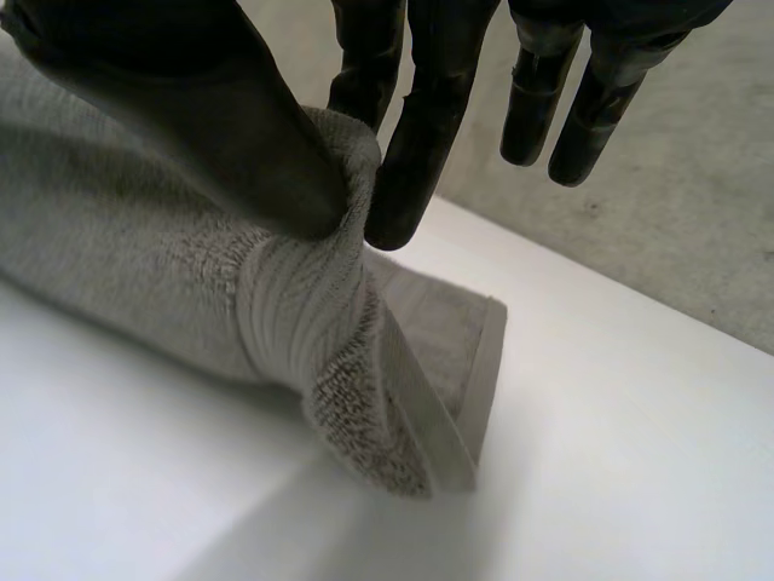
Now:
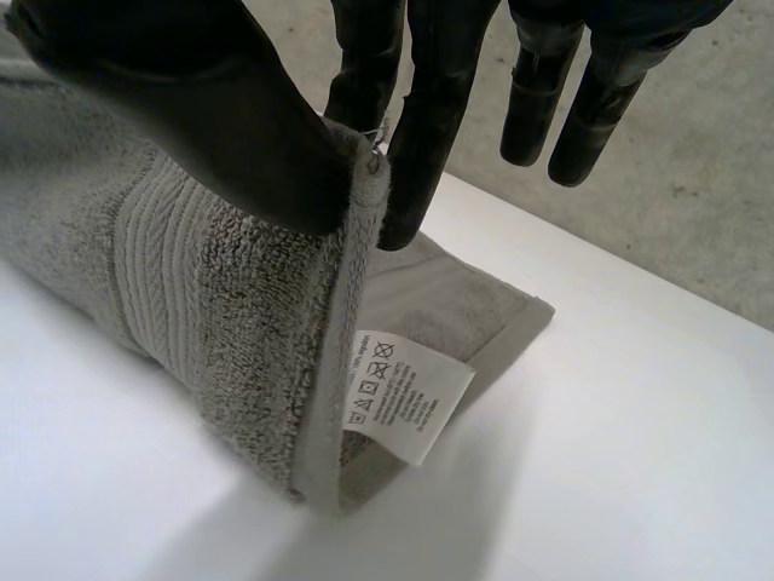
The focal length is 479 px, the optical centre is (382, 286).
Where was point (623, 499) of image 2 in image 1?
out of view
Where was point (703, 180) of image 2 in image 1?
out of view
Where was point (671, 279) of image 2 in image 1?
[764, 347]
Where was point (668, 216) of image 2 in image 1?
[758, 280]
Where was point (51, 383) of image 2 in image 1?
[156, 511]
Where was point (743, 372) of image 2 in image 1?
out of view
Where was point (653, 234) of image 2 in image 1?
[742, 299]
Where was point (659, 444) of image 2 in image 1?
out of view
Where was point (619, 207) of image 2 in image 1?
[702, 270]
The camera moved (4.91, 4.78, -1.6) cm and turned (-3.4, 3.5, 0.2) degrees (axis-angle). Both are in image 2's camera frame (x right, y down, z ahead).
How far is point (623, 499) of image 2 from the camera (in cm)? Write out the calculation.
Same point in image 1: out of view, so can't triangulate
Estimated depth ≈ 31.1 cm
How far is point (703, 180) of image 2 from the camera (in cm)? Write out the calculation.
Same point in image 1: out of view, so can't triangulate
Estimated depth ≈ 57.4 cm
